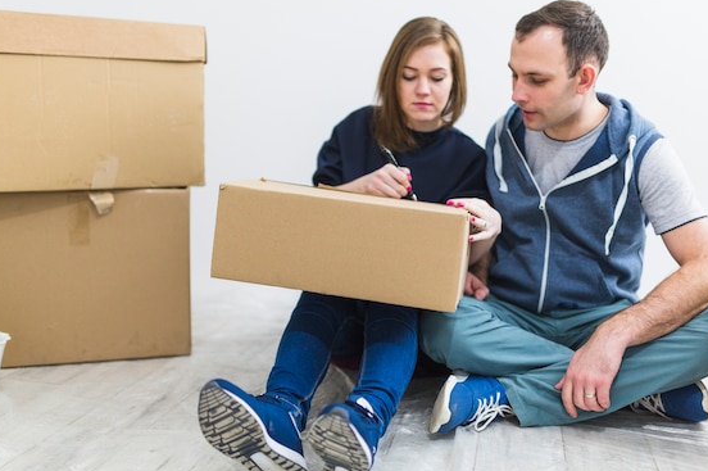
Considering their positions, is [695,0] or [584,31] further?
[695,0]

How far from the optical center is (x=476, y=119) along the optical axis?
2.15 meters

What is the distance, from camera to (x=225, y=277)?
1.31 metres

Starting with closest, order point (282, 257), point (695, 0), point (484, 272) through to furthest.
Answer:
point (282, 257) < point (484, 272) < point (695, 0)

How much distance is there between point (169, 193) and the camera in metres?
1.69

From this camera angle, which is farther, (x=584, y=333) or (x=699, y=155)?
(x=699, y=155)

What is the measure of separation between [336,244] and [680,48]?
1209mm

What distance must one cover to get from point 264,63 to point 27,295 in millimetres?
875

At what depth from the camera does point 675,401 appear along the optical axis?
1426mm

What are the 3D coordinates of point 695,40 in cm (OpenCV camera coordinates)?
(80, -46, 206)

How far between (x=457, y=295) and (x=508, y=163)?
400mm

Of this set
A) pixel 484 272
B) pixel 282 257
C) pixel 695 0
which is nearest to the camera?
pixel 282 257

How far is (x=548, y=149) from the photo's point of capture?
1539mm

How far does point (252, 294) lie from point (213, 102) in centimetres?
51

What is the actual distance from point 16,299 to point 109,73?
0.45m

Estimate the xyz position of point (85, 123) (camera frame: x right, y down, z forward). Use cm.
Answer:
(-48, -20, 159)

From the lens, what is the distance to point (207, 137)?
2274mm

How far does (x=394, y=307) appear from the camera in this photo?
4.72 feet

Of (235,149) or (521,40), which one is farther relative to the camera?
(235,149)

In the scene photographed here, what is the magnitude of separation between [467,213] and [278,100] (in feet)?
3.52

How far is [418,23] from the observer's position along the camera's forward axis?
162cm

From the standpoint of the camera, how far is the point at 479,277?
1610 millimetres

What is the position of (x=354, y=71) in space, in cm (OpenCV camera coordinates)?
(0, -40, 218)
